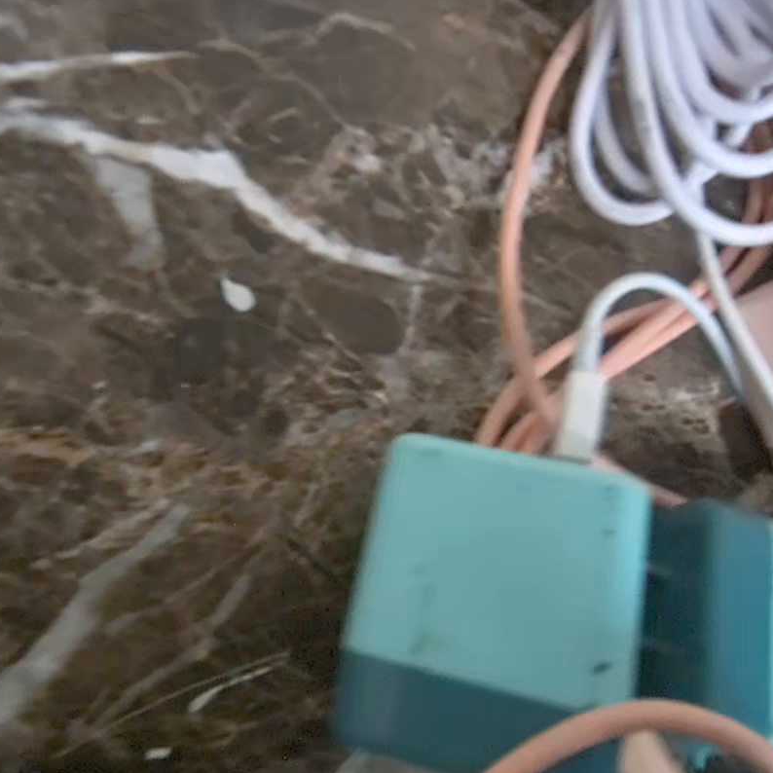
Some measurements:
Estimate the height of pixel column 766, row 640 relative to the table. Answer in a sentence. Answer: It's 0.038 metres up.
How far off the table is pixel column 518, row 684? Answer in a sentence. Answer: Its height is 0.034 metres.
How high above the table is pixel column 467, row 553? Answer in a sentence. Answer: It's 0.028 metres up.
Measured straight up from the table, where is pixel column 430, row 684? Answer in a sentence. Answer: It's 0.028 metres up.
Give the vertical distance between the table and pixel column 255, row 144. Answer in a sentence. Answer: It's 0.000 metres up.
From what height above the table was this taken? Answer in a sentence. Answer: The camera is at 0.115 metres.
